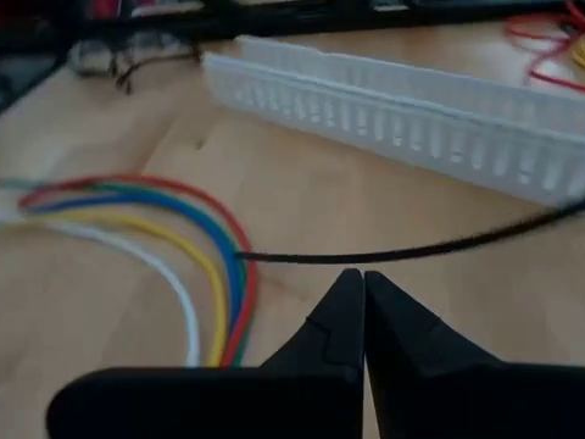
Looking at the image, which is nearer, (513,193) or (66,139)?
(513,193)

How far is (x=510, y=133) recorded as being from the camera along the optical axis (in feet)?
0.708

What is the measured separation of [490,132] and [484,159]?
19mm

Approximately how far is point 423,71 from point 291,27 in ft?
0.851

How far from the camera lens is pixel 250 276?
0.735 feet

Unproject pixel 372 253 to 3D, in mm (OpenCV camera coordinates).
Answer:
(47, 19, 226)

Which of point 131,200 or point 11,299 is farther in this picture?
point 131,200

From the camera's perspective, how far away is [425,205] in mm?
248

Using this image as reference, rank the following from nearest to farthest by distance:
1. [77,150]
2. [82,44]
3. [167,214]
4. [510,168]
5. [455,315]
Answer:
[455,315], [510,168], [167,214], [77,150], [82,44]

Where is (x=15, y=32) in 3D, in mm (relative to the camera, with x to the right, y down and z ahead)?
(-377, -255, 561)

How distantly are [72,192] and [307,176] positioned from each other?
7.10 inches

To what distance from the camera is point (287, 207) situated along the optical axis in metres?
0.266

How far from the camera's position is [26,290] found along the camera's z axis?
0.246 metres

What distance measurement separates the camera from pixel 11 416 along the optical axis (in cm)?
19.2

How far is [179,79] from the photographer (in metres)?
0.440

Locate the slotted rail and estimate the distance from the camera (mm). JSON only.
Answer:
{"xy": [439, 116], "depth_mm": 238}

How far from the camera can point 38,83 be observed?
1.607 feet

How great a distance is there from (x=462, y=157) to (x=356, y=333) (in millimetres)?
210
